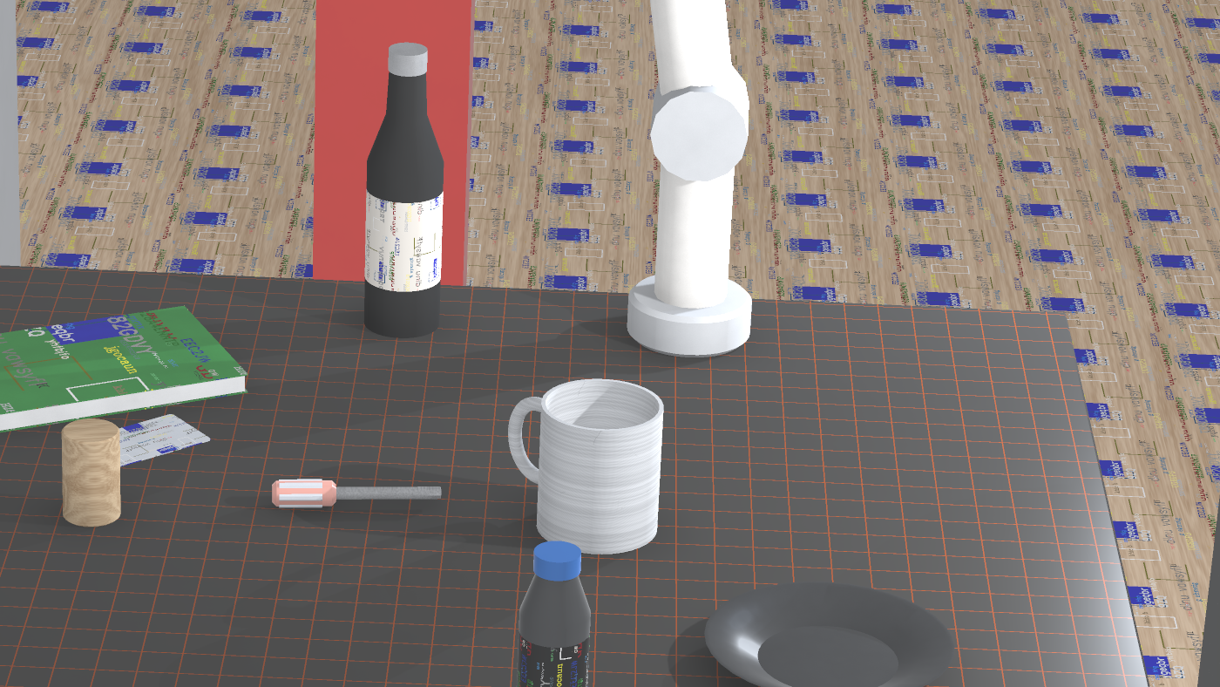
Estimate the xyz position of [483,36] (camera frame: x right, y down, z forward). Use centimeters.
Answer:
(-20.5, -49.8, 643.7)

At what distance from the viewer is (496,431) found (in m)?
2.986

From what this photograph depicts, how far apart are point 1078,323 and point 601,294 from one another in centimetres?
234.4

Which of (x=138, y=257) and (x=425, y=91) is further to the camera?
(x=138, y=257)

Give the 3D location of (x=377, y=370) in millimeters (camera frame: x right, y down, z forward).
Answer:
(-180, 21, 3077)

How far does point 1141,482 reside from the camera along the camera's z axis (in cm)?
503.0

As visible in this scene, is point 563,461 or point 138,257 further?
point 138,257

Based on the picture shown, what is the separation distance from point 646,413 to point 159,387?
0.397 meters

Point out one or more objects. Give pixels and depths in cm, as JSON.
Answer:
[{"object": "bottle", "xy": [404, 207], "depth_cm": 308.8}, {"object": "mug", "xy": [594, 463], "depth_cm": 278.0}]

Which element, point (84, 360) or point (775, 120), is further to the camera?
point (775, 120)

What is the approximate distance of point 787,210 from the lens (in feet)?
19.064

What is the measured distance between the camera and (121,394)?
298.1cm

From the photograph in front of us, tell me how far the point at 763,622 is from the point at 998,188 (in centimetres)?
327.8

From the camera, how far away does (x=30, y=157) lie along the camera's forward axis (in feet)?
19.274

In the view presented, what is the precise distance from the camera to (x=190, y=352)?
3.054 meters

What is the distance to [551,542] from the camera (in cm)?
251.6

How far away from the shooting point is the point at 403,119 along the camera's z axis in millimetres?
3073

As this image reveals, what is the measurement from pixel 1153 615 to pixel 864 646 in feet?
6.778
